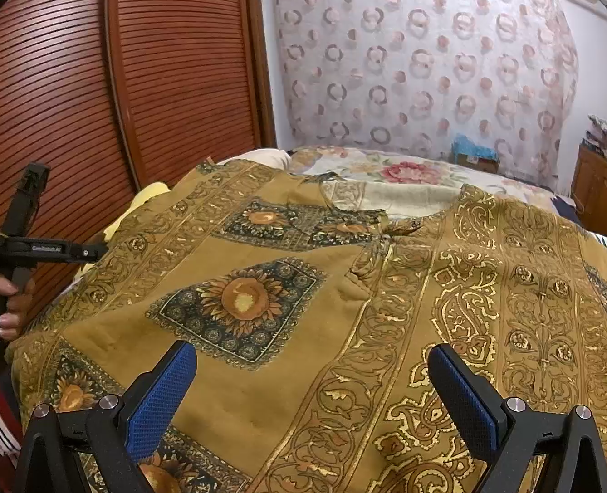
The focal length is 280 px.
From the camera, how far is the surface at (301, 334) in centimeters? 17.4 cm
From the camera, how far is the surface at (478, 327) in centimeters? 15.7 cm
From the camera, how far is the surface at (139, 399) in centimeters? 6.3 cm
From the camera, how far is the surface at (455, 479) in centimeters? 8.4 cm
